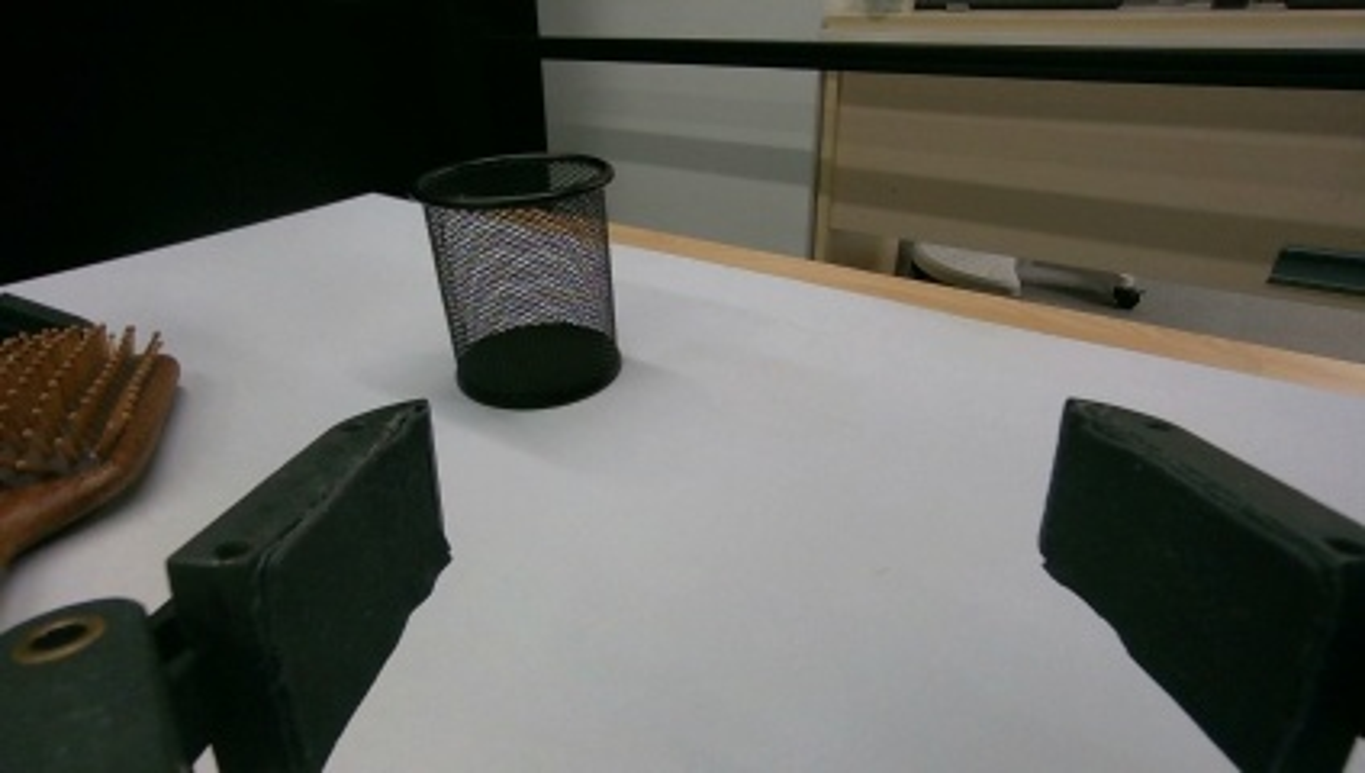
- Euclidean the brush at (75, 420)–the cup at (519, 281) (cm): 17.6
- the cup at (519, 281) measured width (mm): 76
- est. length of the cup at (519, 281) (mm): 127
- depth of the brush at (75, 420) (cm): 26.7
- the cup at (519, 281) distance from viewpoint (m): 0.298
